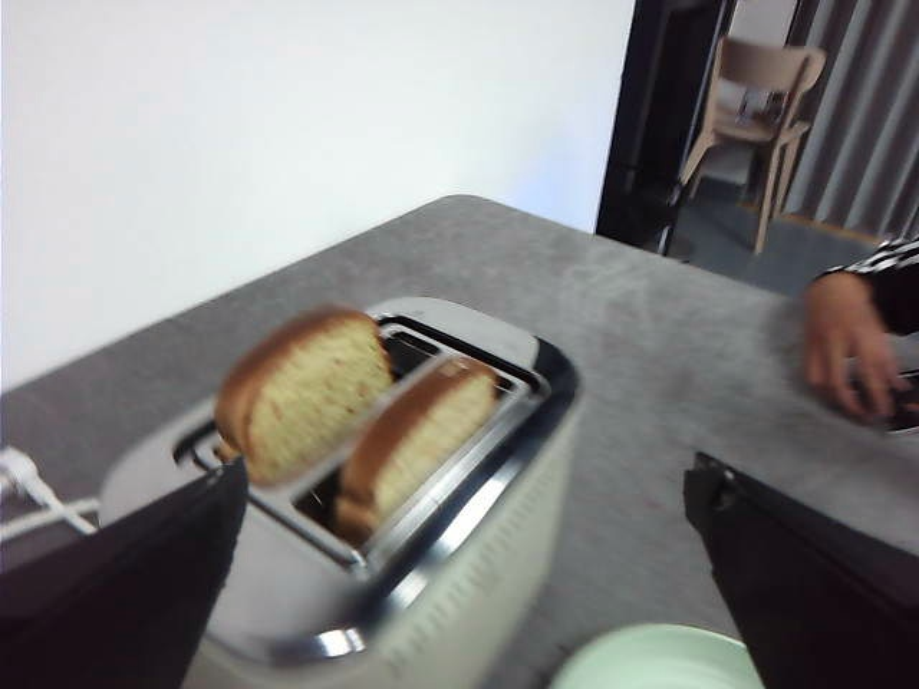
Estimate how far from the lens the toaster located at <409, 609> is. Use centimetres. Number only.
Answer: 26.6
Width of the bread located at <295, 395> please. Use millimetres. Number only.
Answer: 64
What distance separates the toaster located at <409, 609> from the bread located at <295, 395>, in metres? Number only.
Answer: 0.118
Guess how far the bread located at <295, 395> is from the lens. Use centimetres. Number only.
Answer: 32.3
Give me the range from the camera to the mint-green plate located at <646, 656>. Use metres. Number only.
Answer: 0.420
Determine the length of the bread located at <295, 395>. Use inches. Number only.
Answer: 3.9
